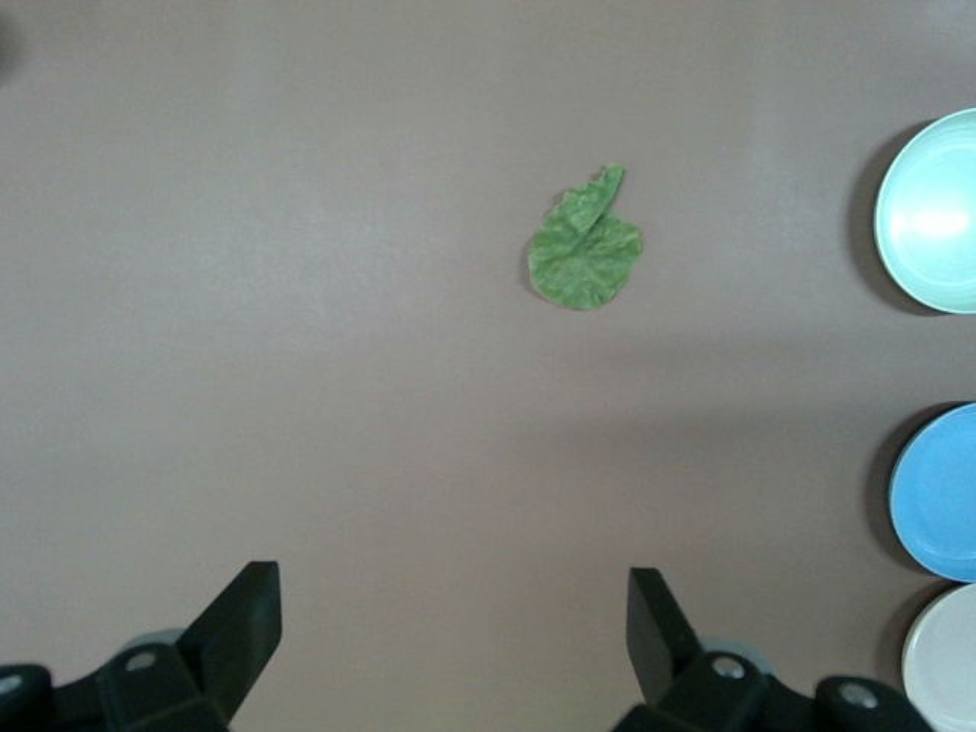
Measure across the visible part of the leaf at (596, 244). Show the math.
Actual size ≈ 10.0 cm
Edge pixels: (554, 209), (629, 271)
Size in the image = √((629 - 554)² + (271 - 209)²) = 97 px
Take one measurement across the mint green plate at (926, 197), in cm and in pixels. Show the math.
Actual size ≈ 17.3 cm
Edge pixels: (925, 128), (925, 304)
Size in the image = 304 - 128 = 176 px
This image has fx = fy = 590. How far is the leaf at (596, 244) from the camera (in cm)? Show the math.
Distance = focal length × actual size / size in the image = 590 × 10.0 / 97 = 60.8 cm
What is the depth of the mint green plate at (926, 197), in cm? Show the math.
Distance = focal length × actual size / size in the image = 590 × 17.3 / 176 = 58.0 cm
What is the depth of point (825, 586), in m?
0.653
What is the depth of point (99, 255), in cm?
60.9
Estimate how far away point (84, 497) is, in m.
0.640
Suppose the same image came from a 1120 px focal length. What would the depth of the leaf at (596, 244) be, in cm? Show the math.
Distance = focal length × actual size / size in the image = 1120 × 10.0 / 97 = 115.5 cm
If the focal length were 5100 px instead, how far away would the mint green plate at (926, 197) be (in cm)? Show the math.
Distance = focal length × actual size / size in the image = 5100 × 17.3 / 176 = 501.3 cm
